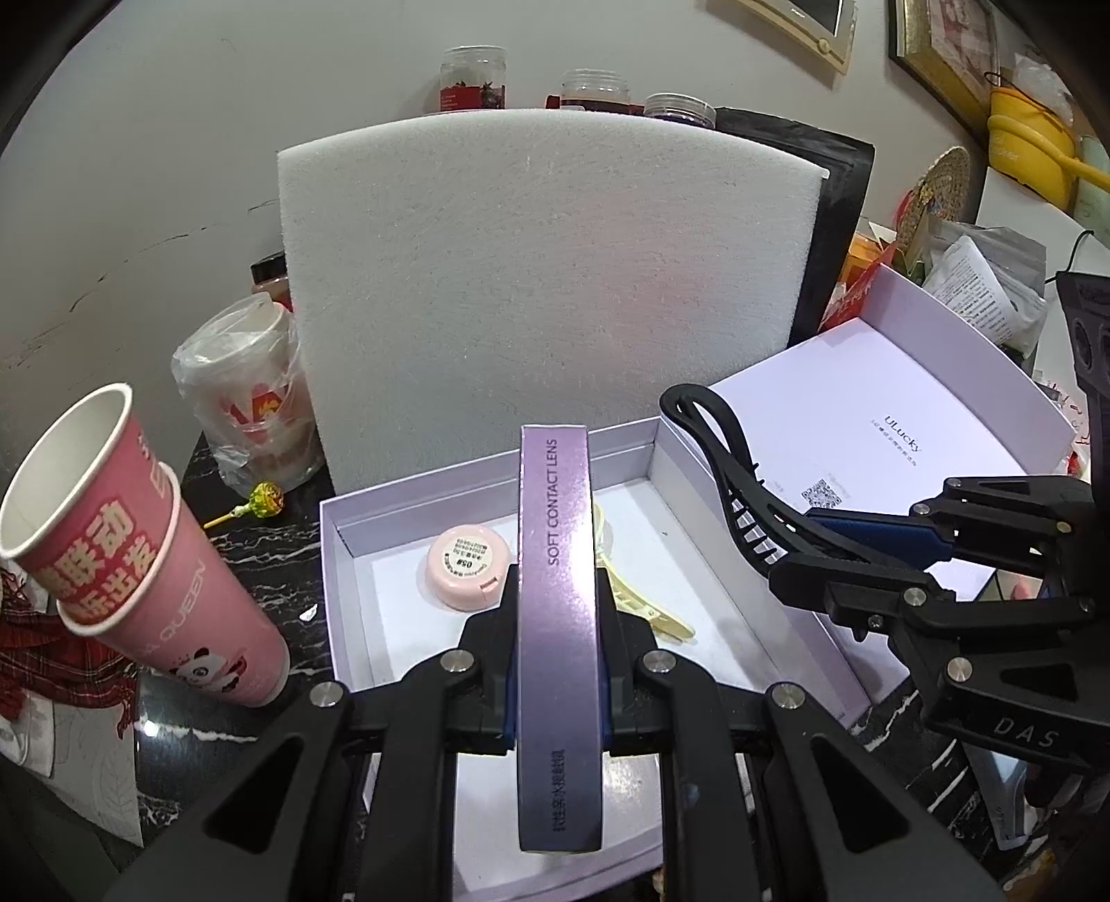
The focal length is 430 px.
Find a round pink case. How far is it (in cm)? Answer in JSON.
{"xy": [468, 566], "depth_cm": 22.8}
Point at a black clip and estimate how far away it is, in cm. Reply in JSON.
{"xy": [721, 472], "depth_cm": 11.9}
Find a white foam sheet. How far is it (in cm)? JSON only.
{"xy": [547, 277], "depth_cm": 22.4}
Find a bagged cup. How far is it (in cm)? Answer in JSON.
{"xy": [243, 402], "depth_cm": 22.6}
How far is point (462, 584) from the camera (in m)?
0.220
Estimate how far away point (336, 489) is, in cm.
28.2
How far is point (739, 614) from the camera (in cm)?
23.3
